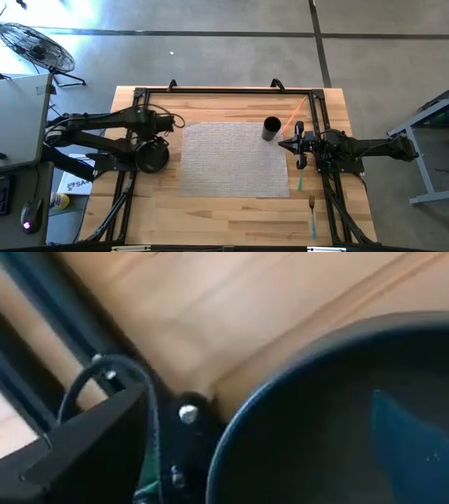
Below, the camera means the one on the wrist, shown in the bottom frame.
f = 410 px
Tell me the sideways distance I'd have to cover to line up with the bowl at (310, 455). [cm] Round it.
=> right by 3 cm
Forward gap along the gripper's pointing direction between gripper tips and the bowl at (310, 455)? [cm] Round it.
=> ~7 cm
